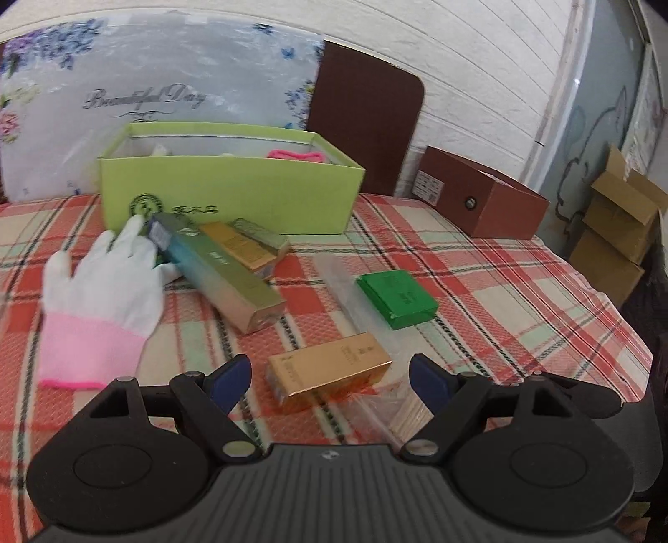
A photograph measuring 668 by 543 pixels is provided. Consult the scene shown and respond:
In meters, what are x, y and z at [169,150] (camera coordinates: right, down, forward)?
(-0.218, -0.179, 0.355)

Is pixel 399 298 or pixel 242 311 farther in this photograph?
pixel 399 298

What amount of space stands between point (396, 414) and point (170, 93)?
17.26 inches

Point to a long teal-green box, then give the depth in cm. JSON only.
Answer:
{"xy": [216, 271], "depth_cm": 21.8}

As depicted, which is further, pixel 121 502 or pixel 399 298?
pixel 399 298

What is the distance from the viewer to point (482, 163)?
665 mm

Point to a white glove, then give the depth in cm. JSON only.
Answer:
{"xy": [99, 292], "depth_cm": 17.9}

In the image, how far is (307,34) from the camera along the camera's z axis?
341mm

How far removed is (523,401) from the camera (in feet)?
0.240

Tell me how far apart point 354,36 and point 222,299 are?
1.469ft

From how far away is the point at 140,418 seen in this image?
0.218 ft

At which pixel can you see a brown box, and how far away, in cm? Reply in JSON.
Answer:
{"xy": [479, 201], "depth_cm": 46.5}

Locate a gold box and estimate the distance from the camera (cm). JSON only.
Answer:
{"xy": [328, 372], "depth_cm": 18.5}

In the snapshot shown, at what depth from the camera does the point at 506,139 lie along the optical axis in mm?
647

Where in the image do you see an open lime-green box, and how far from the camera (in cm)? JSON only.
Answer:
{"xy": [234, 196], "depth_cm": 28.9}

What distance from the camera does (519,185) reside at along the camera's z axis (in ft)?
2.086

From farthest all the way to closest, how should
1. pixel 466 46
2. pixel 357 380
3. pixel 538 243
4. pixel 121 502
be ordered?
1. pixel 538 243
2. pixel 466 46
3. pixel 357 380
4. pixel 121 502

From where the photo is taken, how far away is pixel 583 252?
3.556 feet

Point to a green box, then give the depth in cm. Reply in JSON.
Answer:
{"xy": [396, 299], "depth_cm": 27.5}

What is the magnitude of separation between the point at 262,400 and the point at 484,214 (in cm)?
46.1

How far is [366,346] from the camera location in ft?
0.691

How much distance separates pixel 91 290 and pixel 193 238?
9.7 cm

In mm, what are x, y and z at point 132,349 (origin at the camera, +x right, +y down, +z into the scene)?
(-132, 45, 175)
